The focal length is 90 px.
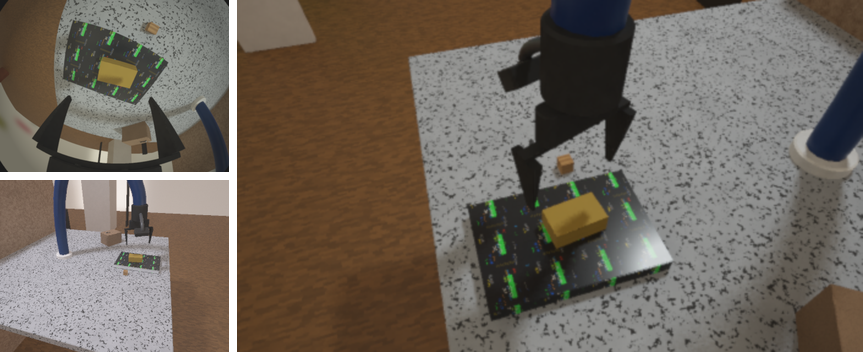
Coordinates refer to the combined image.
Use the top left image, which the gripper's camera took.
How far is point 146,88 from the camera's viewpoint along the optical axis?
209 mm

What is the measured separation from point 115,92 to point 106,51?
0.107 metres

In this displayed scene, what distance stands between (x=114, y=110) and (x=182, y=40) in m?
0.306

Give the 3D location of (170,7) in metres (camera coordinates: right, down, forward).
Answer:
(0.122, -0.173, 0.101)

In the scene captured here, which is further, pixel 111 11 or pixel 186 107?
pixel 186 107

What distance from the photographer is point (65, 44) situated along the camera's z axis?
0.170 m

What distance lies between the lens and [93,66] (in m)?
0.182

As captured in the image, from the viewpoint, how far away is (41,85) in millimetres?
1095

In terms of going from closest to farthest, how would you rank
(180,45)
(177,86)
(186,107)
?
1. (180,45)
2. (177,86)
3. (186,107)

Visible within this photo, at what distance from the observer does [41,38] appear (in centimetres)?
65.6

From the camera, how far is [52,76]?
0.979 metres

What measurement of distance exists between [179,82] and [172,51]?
0.106 metres

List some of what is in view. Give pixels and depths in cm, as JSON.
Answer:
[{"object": "box", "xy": [136, 134], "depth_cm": 31.1}, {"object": "block", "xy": [116, 72], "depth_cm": 15.9}, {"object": "book", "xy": [113, 46], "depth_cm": 15.5}]

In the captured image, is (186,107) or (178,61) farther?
(186,107)

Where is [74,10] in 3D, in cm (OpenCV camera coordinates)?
(-8.8, -16.4, 12.2)

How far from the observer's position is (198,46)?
13.8cm

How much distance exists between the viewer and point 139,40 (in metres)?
0.160

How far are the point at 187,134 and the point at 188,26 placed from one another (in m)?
0.766
